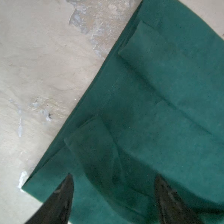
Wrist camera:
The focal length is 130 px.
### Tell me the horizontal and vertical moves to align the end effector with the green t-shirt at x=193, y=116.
8.6 centimeters to the right; 2.1 centimeters up

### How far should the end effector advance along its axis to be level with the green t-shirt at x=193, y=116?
roughly 5.2 centimeters

